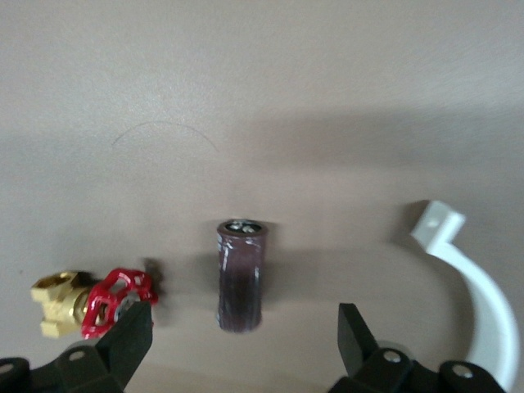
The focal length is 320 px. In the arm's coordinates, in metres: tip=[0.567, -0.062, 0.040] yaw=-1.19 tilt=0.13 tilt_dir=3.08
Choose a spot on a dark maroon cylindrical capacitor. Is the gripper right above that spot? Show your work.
Dark maroon cylindrical capacitor: at (241, 274)
Where the gripper would land: (248, 300)
Error right in the image ≈ -0.003 m
Error up in the image ≈ 0.016 m
Image right, in the arm's axes = (cos(yaw), sin(yaw)) = (cos(-1.19), sin(-1.19)) = (0.372, -0.928)
Image up, in the arm's axes = (-sin(yaw), cos(yaw)) = (0.928, 0.372)
Move = error right * image right + error up * image up = -0.003 * (0.372, -0.928) + 0.016 * (0.928, 0.372) = (0.014, 0.009) m
Target = tip + move = (0.567, -0.062) + (0.014, 0.009) = (0.581, -0.053) m
Length of the move = sqrt(0.014^2 + 0.009^2) = 0.017 m
Lined up (within 0.02 m)? 0.017 < 0.02, so yes
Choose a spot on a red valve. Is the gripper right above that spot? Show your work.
Red valve: at (91, 298)
Where the gripper would land: (248, 300)
Error right in the image ≈ -0.082 m
Error up in the image ≈ 0.010 m
Image right, in the arm's axes = (cos(yaw), sin(yaw)) = (cos(-1.19), sin(-1.19)) = (0.372, -0.928)
Image up, in the arm's axes = (-sin(yaw), cos(yaw)) = (0.928, 0.372)
Move = error right * image right + error up * image up = -0.082 * (0.372, -0.928) + 0.010 * (0.928, 0.372) = (-0.021, 0.080) m
Target = tip + move = (0.567, -0.062) + (-0.021, 0.080) = (0.546, 0.018) m
Length of the move = sqrt((-0.021)^2 + 0.080^2) = 0.083 m
Lined up (within 0.02 m)? 0.083 >= 0.02, so no
